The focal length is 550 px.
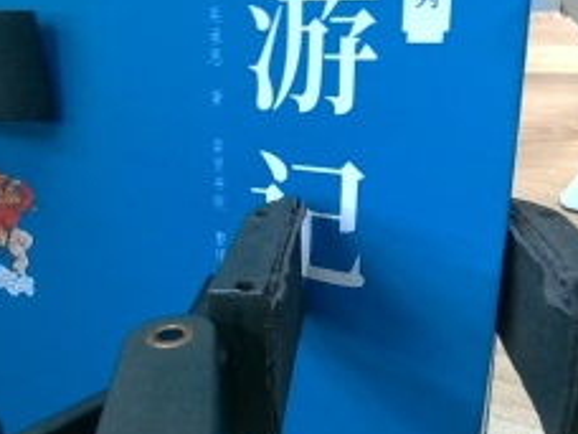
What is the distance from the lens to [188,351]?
0.214 ft

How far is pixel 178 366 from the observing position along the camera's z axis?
63mm

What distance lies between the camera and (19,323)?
162mm

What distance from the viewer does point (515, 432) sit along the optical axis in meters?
0.191

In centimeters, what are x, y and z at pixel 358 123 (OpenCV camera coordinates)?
(1.1, -1.5, 8.8)

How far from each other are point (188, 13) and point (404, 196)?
50mm

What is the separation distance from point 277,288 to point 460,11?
0.155 ft

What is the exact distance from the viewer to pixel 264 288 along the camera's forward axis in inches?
2.76

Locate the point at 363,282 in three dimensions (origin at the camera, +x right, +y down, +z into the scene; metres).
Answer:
(0.013, 0.011, 0.094)

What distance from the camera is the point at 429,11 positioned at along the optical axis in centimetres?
7.9

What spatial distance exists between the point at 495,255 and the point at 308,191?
33 millimetres

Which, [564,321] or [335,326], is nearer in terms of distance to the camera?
[564,321]

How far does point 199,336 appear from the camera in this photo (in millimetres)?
68

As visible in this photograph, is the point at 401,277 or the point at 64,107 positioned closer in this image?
the point at 401,277

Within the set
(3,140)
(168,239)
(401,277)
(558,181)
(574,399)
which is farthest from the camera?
(558,181)

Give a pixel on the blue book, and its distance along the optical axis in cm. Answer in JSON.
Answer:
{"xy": [199, 158], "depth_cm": 10.4}

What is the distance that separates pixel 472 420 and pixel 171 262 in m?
0.067

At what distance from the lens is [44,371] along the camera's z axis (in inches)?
6.55
